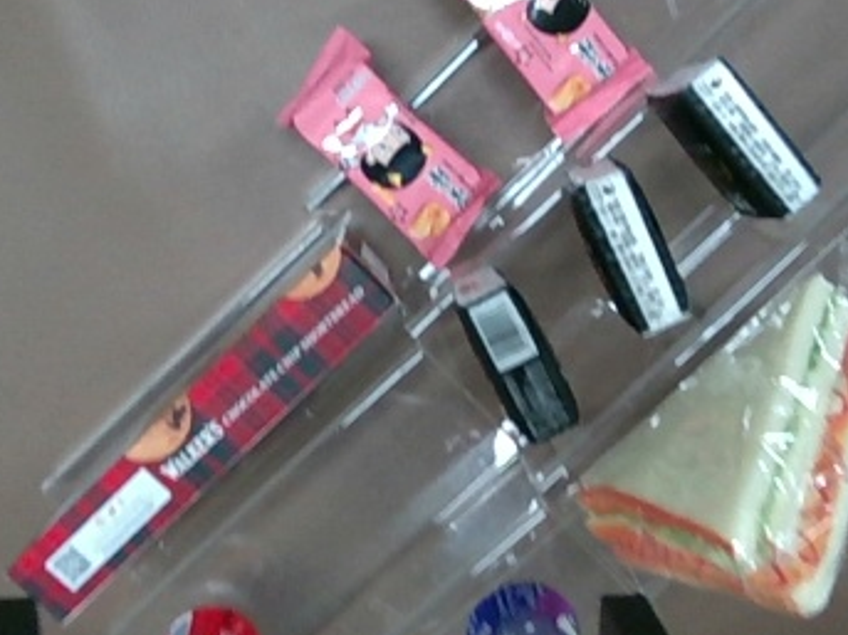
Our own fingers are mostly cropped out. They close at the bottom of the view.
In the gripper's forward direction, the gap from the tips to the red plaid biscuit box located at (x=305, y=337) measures 29.7cm.
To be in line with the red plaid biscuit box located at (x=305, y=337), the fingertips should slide 3.1cm to the left.
